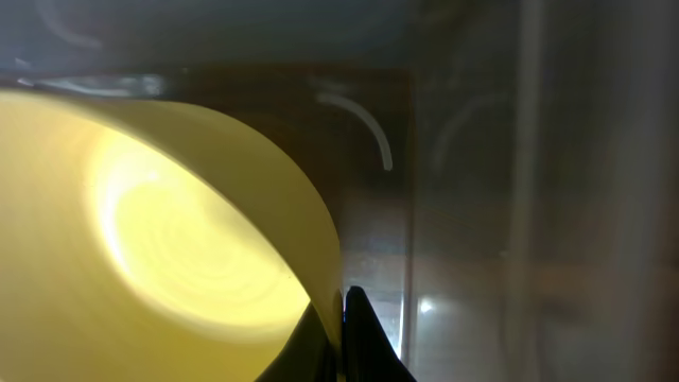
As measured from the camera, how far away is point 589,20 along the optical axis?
11.6 cm

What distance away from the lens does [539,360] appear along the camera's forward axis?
13.4 centimetres

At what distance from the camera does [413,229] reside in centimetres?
13.4

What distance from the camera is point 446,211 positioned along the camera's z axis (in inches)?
5.16

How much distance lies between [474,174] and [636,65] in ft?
0.209

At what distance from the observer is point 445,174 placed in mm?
129

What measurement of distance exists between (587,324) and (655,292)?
0.085 ft

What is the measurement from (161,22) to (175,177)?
0.063m

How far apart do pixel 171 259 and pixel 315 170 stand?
6.8 cm

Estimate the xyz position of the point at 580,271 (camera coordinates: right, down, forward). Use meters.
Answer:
(0.092, 0.031, 0.128)

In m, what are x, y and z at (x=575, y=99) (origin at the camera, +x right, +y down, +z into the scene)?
(0.084, -0.032, 0.120)

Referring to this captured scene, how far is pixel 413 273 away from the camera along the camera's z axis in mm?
136

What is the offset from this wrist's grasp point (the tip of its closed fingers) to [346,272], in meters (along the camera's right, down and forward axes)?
(0.004, -0.002, 0.043)

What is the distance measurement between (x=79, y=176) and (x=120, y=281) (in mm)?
45

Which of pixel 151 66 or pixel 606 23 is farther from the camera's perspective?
pixel 151 66

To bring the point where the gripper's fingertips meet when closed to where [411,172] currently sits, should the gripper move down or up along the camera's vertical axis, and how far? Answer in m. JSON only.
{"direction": "up", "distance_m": 0.041}

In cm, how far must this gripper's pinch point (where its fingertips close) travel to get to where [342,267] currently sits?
4.4

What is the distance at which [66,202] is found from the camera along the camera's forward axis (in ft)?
0.417

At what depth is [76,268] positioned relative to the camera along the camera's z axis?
134mm

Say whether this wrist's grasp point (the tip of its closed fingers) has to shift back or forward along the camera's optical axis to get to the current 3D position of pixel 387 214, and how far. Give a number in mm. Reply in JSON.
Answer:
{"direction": "forward", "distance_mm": 39}

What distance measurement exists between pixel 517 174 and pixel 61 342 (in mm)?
181

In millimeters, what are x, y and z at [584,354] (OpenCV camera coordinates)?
(96, 64, 132)

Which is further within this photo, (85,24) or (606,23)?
(85,24)

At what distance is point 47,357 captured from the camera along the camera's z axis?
0.124m

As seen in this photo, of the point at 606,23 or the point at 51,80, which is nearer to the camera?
the point at 606,23
